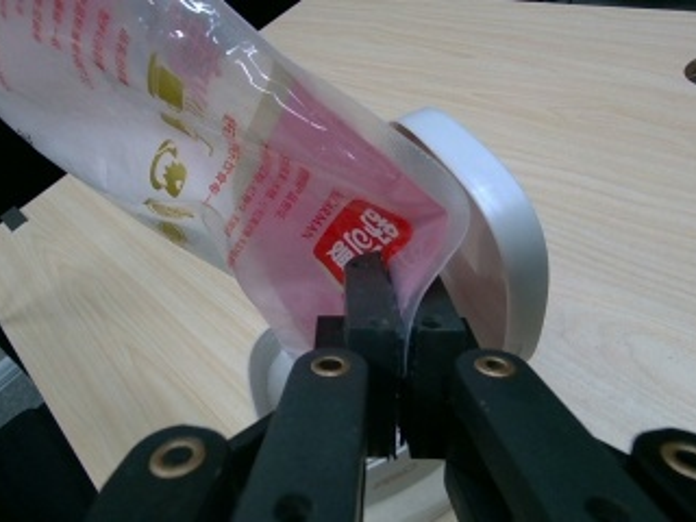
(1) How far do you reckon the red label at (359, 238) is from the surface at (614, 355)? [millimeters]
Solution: 210
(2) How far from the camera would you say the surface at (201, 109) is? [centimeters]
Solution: 11.0
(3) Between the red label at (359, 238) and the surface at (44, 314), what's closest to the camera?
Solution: red label at (359, 238)
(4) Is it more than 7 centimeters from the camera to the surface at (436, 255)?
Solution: Yep
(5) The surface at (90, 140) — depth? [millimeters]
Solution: 132
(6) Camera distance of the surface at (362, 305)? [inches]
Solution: 3.4
